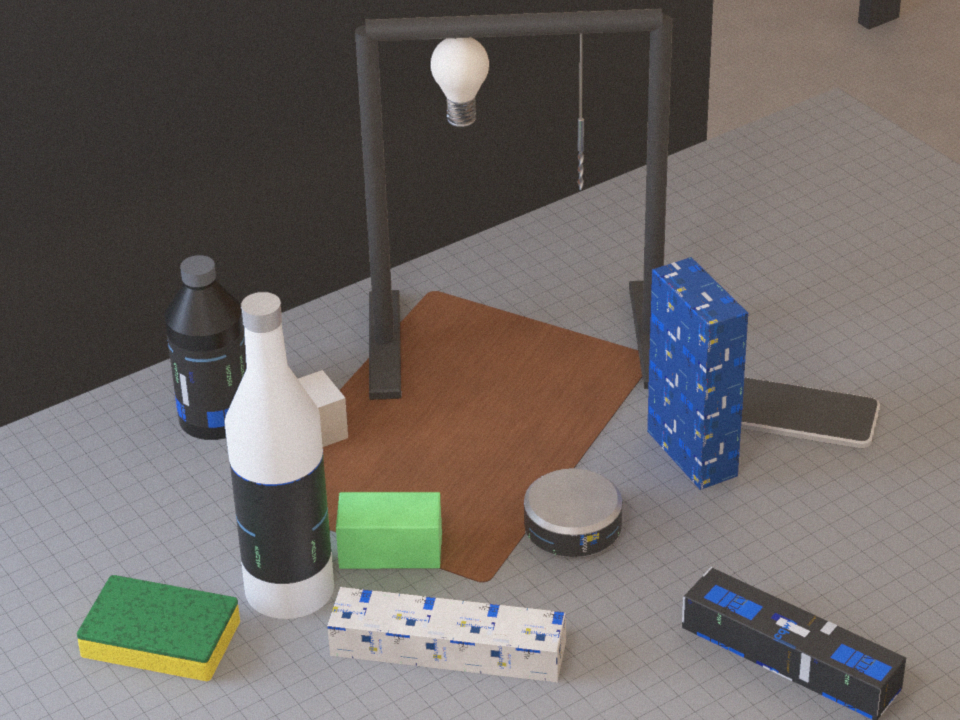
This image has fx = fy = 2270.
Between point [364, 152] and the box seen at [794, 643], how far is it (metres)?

0.59

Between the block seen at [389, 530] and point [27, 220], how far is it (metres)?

0.61

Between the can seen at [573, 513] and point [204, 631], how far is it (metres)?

0.33

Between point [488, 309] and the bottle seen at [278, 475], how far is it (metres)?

0.48

